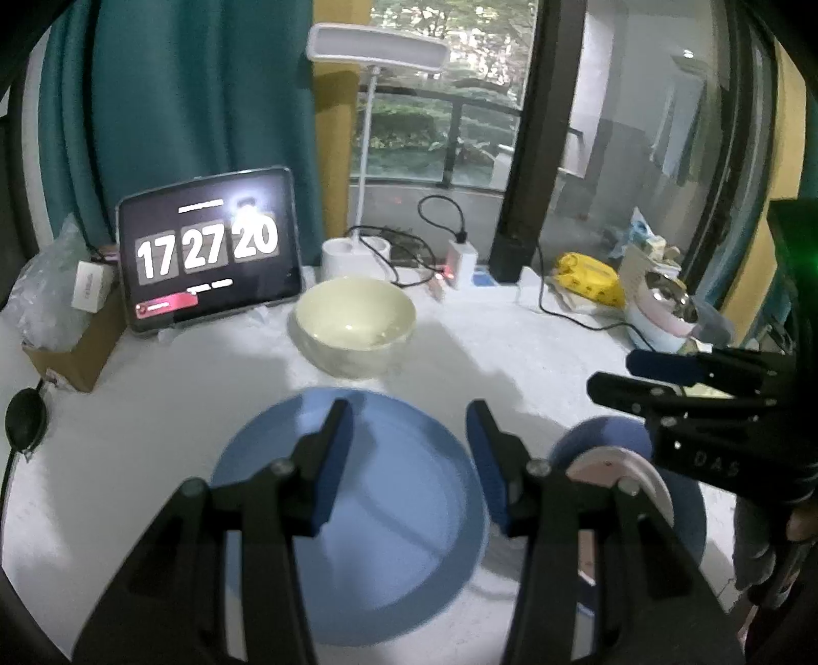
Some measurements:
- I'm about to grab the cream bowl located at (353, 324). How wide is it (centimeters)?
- Somewhere near 11.6 cm.
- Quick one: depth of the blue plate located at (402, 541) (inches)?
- Close to 7.6 in.
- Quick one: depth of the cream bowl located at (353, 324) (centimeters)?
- 36.4 cm or so.
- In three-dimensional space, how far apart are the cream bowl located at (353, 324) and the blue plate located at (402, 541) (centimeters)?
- The distance is about 24.3 cm.
